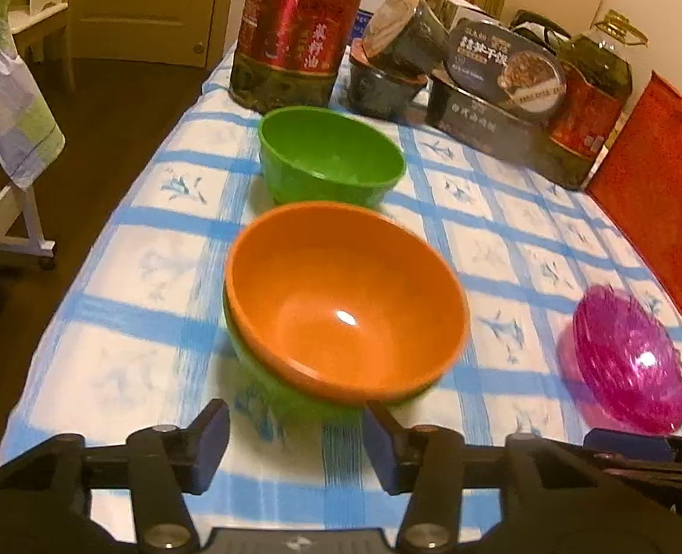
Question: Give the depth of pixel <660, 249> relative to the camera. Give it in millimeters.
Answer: 620

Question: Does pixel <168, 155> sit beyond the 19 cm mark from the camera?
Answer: Yes

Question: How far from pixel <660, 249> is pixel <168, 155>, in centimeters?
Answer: 77.1

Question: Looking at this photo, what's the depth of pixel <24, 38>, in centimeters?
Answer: 94.1

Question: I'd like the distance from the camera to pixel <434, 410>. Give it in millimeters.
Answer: 326

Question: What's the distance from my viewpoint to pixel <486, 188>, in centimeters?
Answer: 61.8

